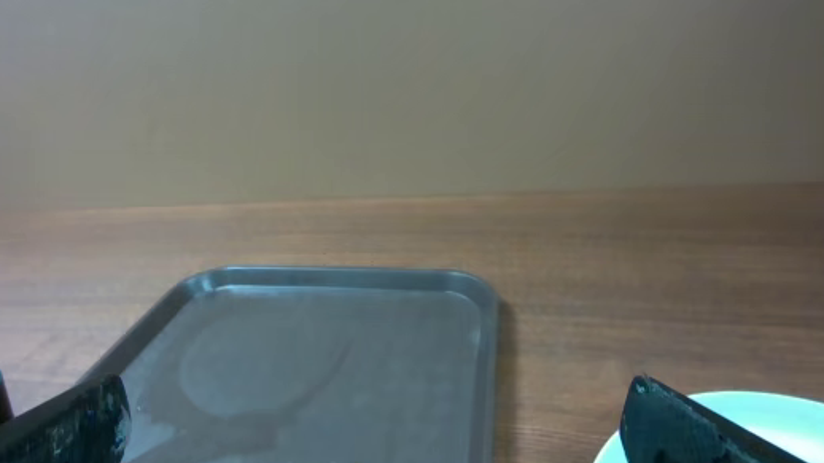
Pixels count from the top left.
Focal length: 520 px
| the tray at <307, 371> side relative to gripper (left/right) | Left |
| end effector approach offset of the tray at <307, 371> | 22.1 cm |
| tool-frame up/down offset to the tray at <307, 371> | Down by 19.0 cm |
